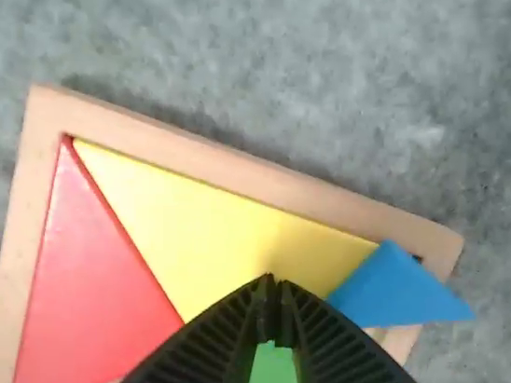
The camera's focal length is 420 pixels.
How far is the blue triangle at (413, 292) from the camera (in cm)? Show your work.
Actual size ≈ 2.0 cm
Endpoints: (382, 327), (431, 273)
Apparent size = √((431 - 382)² + (327 - 273)²) = 73 px
Distance from the camera = focal length · actual size / apparent size = 420 · 2.0 / 73 = 11.5 cm
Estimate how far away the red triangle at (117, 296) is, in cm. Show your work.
Actual size ≈ 4.0 cm
Endpoints: (32, 280), (173, 308)
Apparent size = √((173 - 32)² + (308 - 280)²) = 144 px
Distance from the camera = focal length · actual size / apparent size = 420 · 4.0 / 144 = 11.7 cm
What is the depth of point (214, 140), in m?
0.12
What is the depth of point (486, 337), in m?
0.14
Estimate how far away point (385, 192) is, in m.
0.13
